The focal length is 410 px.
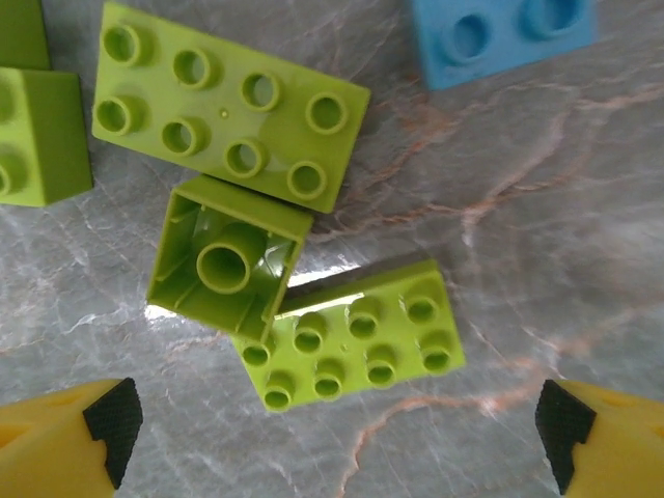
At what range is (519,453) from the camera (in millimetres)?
138

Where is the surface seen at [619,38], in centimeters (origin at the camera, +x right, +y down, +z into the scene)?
(6.6, -4.8, 9.4)

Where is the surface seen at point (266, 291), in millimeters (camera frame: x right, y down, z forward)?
(-20, 13, 113)

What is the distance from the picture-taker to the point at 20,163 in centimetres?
9.5

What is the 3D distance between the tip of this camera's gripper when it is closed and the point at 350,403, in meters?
0.046

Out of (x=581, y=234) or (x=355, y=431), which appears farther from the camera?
(x=355, y=431)

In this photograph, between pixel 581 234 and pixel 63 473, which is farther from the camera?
pixel 581 234

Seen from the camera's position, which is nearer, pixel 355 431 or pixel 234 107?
pixel 234 107

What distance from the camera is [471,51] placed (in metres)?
0.081

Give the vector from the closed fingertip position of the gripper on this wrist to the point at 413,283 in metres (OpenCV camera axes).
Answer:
(0.021, -0.025, 0.017)

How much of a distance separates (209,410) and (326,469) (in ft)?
0.157

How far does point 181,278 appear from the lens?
10.8 centimetres

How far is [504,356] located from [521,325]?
0.012m

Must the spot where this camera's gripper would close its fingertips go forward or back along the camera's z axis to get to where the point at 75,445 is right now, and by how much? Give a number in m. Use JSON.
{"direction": "back", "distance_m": 0.021}

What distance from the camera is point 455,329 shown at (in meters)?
0.113

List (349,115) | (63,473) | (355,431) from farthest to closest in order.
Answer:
(355,431), (349,115), (63,473)

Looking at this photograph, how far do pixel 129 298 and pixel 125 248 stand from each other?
0.056ft

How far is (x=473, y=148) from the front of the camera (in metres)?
0.105

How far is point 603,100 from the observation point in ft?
0.323

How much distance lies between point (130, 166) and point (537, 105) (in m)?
0.110

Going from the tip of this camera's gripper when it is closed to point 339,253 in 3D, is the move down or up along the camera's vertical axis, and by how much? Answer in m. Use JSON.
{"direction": "up", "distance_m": 0.033}

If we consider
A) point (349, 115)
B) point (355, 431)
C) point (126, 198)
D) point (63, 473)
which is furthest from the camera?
point (355, 431)

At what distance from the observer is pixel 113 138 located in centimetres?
10.0

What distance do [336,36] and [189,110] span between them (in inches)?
1.57

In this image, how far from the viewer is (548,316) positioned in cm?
12.0

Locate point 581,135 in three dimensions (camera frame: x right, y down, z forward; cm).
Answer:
(6.2, -2.8, 10.2)

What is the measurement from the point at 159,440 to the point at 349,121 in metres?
0.133
